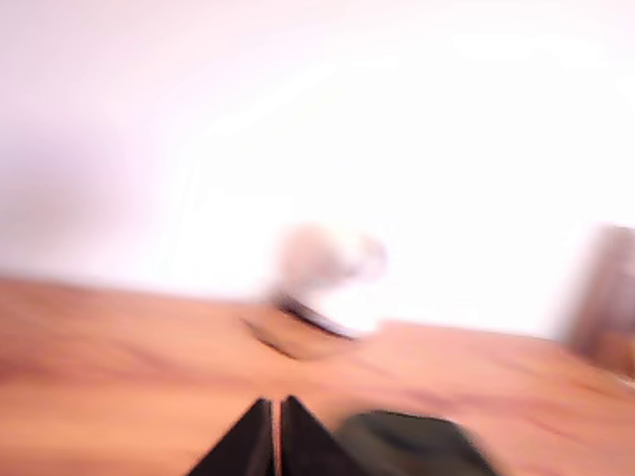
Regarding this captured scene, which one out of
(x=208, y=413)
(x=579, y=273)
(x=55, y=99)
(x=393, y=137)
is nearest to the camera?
(x=208, y=413)

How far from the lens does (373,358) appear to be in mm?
801

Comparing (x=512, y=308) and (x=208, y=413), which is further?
(x=512, y=308)

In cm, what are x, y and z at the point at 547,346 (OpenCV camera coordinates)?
(30.2, 14.4, 102.4)

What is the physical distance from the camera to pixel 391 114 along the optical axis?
86.0 centimetres

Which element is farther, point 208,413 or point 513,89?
point 513,89

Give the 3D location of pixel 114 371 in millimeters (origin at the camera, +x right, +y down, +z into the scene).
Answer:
(-167, 110, 607)

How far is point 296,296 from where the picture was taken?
0.87m

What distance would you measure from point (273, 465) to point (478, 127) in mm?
836

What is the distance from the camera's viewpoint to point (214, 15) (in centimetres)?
75.1

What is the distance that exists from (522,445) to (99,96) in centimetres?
51.4

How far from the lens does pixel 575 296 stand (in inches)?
41.77

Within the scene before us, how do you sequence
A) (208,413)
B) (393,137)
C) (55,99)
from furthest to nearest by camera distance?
(393,137)
(55,99)
(208,413)

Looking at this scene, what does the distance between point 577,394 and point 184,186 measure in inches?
19.25

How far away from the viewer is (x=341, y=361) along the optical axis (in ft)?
2.51

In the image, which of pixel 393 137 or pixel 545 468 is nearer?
pixel 545 468

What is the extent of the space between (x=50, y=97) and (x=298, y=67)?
25.4 centimetres

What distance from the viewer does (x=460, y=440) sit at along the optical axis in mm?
608

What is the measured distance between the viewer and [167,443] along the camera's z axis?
0.52m

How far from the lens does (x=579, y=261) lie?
1.04 meters

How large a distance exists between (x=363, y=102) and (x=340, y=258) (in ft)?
0.57

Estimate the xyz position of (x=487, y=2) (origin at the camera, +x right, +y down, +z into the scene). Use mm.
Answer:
(185, -259, 860)

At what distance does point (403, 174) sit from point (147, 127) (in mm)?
304
